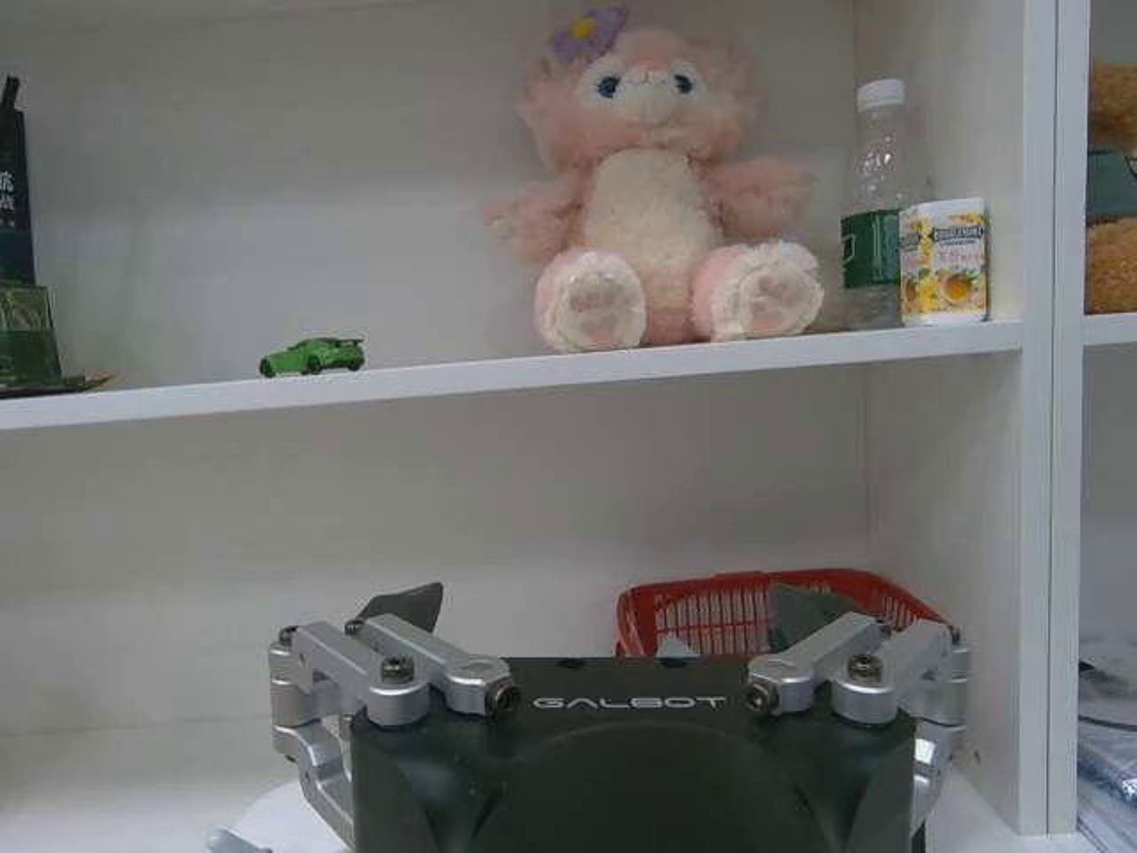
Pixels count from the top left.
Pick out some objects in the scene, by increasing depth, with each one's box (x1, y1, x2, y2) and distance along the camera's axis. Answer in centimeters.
- white yellow container: [899, 199, 988, 325], 45.0 cm
- green toy car: [259, 338, 364, 379], 47.6 cm
- pink plush toy: [487, 9, 823, 352], 50.7 cm
- clear plastic bottle: [842, 78, 931, 329], 50.8 cm
- red plastic basket: [616, 569, 943, 656], 68.4 cm

